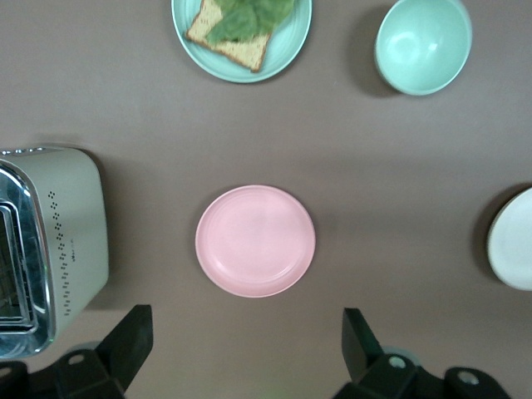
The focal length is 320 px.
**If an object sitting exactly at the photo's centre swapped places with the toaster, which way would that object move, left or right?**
left

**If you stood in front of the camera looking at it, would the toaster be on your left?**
no

